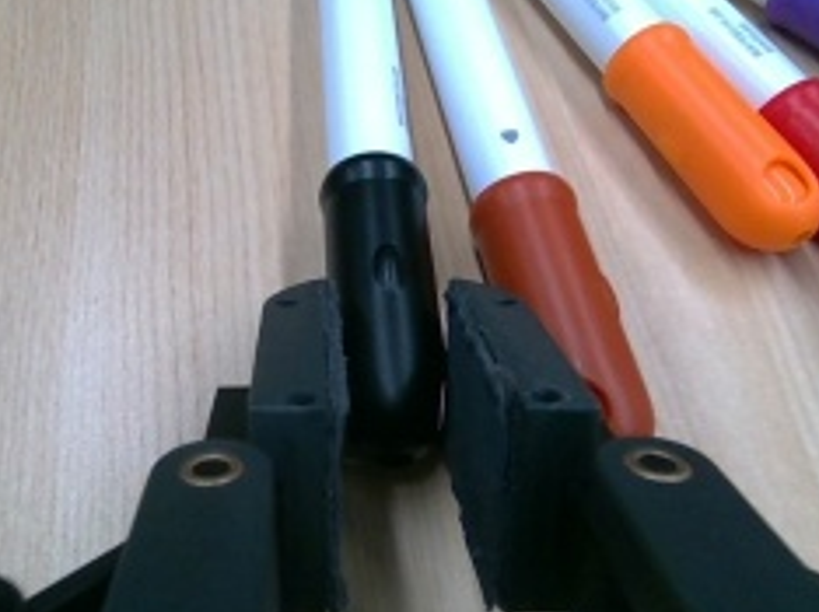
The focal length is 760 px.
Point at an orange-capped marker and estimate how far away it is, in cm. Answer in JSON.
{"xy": [533, 243], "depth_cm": 10.1}
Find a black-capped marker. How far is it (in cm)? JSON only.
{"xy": [372, 194], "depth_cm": 10.3}
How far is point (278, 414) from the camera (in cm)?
7.0
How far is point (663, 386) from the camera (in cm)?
11.9
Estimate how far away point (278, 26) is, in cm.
16.1
